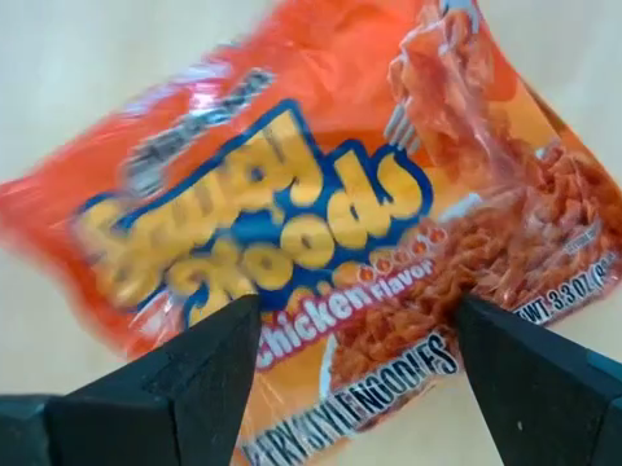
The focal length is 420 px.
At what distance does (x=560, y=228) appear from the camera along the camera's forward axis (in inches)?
4.01

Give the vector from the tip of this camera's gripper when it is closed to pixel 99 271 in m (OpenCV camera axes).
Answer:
(-0.067, -0.010, 0.001)

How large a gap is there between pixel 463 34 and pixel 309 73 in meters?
0.039

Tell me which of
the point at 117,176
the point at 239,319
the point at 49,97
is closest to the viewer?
the point at 239,319

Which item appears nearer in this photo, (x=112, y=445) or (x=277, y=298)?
(x=112, y=445)

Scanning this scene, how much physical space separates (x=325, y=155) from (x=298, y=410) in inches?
2.52

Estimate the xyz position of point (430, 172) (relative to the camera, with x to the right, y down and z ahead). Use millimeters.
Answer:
(29, -15, 101)

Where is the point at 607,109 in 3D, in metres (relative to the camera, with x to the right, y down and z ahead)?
(0.094, -0.039, 0.131)

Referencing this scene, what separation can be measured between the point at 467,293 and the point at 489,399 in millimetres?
25

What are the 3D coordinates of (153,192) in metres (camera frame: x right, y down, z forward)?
(-0.040, -0.010, 0.107)

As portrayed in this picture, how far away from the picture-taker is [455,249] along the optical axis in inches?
3.98

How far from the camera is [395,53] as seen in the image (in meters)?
0.101

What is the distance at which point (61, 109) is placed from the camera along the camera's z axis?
164mm

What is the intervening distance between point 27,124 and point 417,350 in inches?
6.63

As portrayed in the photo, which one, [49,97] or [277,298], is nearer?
[277,298]

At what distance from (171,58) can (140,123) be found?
5.8cm

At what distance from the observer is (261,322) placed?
0.339 feet

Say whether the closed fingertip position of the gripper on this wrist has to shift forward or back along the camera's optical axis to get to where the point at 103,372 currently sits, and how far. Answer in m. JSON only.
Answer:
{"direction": "forward", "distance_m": 0.048}

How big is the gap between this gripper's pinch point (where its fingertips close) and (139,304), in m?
0.056

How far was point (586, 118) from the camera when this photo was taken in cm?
13.2

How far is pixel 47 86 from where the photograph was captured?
0.166m

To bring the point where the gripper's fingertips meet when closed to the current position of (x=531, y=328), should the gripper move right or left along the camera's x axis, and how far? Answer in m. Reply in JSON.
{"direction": "right", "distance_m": 0.033}

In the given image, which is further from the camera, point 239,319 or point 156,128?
point 156,128

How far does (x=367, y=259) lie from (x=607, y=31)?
0.111 meters

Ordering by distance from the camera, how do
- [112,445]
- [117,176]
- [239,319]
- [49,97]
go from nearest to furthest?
1. [112,445]
2. [239,319]
3. [117,176]
4. [49,97]

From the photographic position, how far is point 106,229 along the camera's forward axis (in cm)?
10.9

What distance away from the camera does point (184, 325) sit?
0.355 ft
